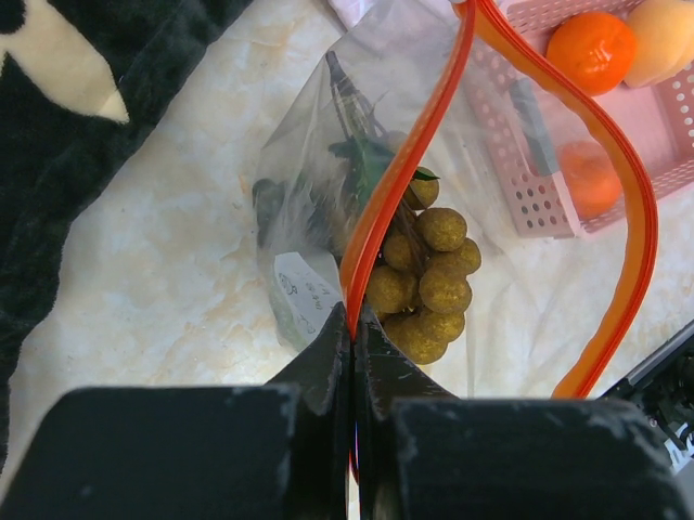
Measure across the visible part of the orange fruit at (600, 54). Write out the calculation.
Actual span ≈ 8.2 cm
Edges: (564, 22), (625, 75)
Span in the image = √((625 − 564)² + (75 − 22)²) = 81 px
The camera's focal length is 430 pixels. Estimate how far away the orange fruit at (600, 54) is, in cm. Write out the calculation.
Distance from the camera = focal length × actual span ÷ span in the image = 430 × 8.2 ÷ 81 = 43.5 cm
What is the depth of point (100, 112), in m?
0.245
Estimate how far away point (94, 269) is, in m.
0.306
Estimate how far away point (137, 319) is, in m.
0.313
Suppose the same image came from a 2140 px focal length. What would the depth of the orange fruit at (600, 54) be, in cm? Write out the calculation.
Distance from the camera = focal length × actual span ÷ span in the image = 2140 × 8.2 ÷ 81 = 216.6 cm
